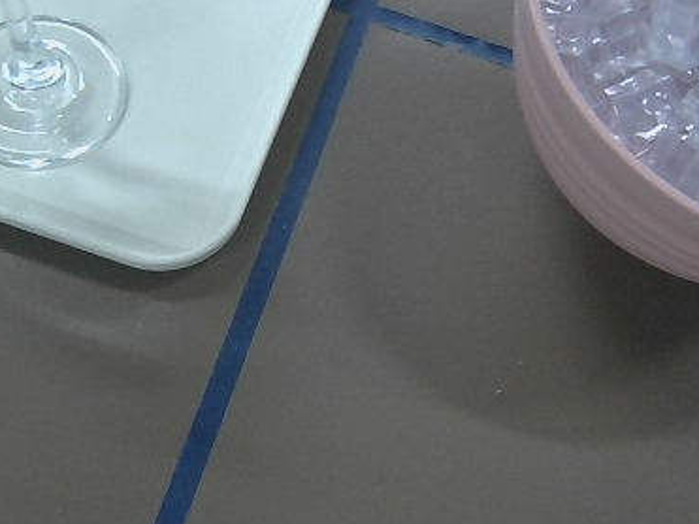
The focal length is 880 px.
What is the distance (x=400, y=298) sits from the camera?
34.7cm

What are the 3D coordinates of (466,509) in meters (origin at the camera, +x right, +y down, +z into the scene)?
(0.043, 0.091, 0.315)

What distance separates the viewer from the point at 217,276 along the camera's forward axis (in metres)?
0.34

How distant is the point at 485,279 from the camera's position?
13.96 inches

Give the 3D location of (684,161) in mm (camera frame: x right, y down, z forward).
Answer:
(121, -36, 322)

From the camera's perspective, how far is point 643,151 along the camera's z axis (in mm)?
318

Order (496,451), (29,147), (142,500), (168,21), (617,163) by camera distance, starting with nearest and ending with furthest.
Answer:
1. (617,163)
2. (142,500)
3. (496,451)
4. (29,147)
5. (168,21)

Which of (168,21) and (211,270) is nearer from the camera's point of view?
(211,270)

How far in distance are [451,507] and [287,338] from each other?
0.289ft

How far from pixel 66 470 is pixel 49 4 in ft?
0.66

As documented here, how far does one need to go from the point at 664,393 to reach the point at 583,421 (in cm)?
3.6

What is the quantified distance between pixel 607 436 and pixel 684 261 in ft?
0.25

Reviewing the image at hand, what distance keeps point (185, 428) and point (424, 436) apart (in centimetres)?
8.9

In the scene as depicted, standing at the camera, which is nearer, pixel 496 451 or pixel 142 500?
pixel 142 500

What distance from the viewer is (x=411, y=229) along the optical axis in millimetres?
360

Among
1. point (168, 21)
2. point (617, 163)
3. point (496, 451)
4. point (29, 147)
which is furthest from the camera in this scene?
point (168, 21)

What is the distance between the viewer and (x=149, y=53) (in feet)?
1.24

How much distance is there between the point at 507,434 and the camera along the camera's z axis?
32.9cm

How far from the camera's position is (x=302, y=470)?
314mm

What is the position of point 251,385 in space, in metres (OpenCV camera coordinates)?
(-0.037, 0.046, 0.325)

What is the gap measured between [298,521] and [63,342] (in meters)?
0.11

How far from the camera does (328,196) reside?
36.1 centimetres

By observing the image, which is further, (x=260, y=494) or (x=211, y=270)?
(x=211, y=270)
